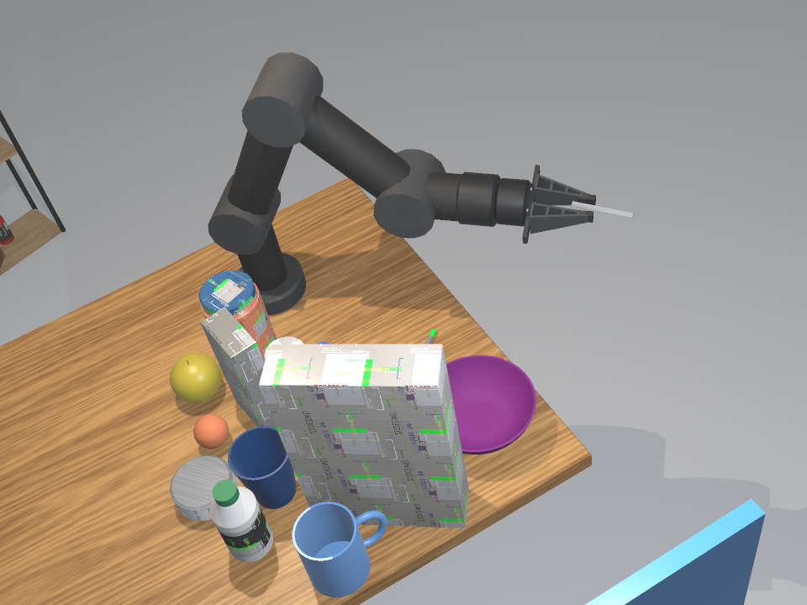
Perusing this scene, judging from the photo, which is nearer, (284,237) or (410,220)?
(410,220)

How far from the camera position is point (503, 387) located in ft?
4.594

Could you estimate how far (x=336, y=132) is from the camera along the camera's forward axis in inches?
51.22

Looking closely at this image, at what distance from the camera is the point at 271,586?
1271 millimetres

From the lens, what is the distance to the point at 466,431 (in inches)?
54.18

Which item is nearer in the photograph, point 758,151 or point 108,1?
point 758,151

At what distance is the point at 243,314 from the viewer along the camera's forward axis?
1.398 m

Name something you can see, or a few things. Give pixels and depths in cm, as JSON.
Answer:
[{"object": "box", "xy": [239, 363], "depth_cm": 130.8}, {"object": "bowl", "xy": [490, 402], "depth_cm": 140.1}]

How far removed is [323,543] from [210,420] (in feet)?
0.794

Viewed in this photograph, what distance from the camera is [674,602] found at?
1024 mm

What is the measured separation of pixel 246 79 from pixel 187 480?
2417 mm

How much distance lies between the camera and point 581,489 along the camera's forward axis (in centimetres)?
229.8

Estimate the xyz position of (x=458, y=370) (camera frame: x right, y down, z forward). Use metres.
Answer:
(0.076, 0.093, 1.408)

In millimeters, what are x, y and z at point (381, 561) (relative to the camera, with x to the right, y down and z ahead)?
(-28, 323, 1272)

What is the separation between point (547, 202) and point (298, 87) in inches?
14.18

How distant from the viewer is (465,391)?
1.412 metres

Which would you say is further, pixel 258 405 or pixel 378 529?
pixel 258 405

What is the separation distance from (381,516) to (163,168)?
2.277 m
